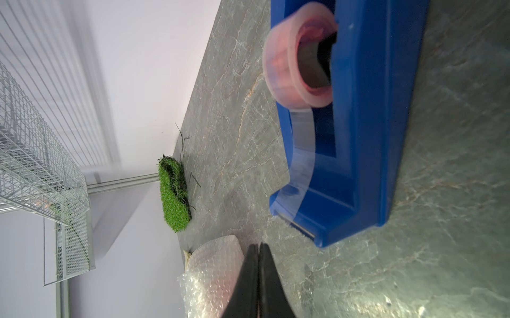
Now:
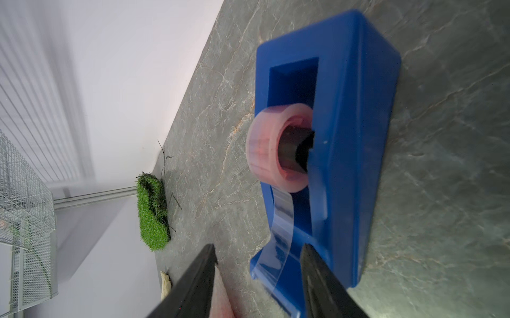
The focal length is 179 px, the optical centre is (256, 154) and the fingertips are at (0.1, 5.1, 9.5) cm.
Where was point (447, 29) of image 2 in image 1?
out of view
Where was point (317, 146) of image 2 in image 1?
[341, 37]
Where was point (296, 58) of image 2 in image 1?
out of view
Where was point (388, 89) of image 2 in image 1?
out of view
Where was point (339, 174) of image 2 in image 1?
[367, 71]
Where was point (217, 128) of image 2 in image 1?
[232, 96]
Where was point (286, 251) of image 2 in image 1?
[307, 181]
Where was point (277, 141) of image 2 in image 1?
[296, 49]
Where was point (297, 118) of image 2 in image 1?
[316, 27]
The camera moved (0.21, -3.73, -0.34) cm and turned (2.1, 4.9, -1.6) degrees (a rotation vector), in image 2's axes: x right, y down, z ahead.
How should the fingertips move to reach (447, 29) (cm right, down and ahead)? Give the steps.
Same point in image 1: out of view, so can't triangulate
Depth ≈ 9.2 cm
Right of the camera ≈ 9.9 cm
Down from the camera ≈ -6.1 cm
From the fingertips = (right, down, depth) − fingertips = (9.9, -6.1, 9.2) − (0.1, 5.1, 9.5) = (9.8, -11.2, -0.3) cm
Would closing now pinch that exact spot? no
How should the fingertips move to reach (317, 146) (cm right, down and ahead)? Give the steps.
Same point in image 1: (341, 37)
Lens distortion: small
Corrected for the turn = (341, 37) rotated by (-2.1, -4.9, 1.6) degrees = (324, 52)
Shift in y = 52 − 146 = -94 px
Pixels from centre = 52 − 154 = -102 px
Depth = (focal length × move down − pixels from centre × move ahead) / shift = (179 × (-3.73) − (-102) × (-0.34)) / (-94) = (-667.67 − 34.68) / (-94) = -702.35 / (-94) = 7.5 cm
Right of the camera = (x − centre x) × depth / focal length = (317 − 256) × 7.5 / 179 = 2.6 cm
Down from the camera = (y − centre y) × depth / focal length = (146 − 154) × 7.5 / 179 = -0.3 cm
From the fingertips = (right, down, depth) − fingertips = (2.6, -0.3, 7.5) − (0.1, 5.1, 9.5) = (2.5, -5.4, -2.0) cm
Would closing now pinch that exact spot? no
